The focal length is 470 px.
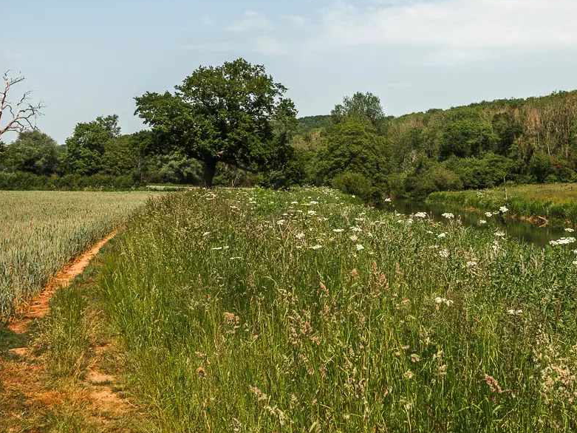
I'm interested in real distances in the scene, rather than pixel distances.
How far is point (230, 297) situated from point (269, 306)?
2.15ft

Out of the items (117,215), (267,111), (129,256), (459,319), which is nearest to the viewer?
(459,319)

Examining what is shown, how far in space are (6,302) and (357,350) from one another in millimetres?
5711

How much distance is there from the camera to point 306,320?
337 cm

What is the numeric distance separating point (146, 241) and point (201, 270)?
3.38 m

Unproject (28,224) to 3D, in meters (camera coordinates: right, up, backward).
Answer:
(-7.81, -0.24, -14.17)

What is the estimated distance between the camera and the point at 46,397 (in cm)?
478

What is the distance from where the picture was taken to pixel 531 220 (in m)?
37.6

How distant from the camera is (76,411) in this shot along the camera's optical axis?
4.49 m

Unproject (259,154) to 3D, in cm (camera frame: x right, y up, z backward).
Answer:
(-250, 545, -4048)

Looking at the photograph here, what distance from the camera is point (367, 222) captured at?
7.64 m

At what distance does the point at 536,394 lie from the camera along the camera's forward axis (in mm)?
2508

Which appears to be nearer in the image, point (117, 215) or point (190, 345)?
point (190, 345)

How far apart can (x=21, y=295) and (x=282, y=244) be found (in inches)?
189

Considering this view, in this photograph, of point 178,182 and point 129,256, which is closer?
point 129,256

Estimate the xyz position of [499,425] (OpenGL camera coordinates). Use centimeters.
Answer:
(110, -109, -249)

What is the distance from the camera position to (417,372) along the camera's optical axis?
3199 mm

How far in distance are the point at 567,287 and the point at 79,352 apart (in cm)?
595

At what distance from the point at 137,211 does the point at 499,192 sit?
2039 inches

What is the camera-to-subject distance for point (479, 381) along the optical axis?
2.85 meters

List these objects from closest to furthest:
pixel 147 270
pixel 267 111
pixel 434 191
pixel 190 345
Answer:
pixel 190 345
pixel 147 270
pixel 267 111
pixel 434 191

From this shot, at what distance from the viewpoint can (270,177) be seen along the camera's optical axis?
5267 centimetres

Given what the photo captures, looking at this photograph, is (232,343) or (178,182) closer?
(232,343)
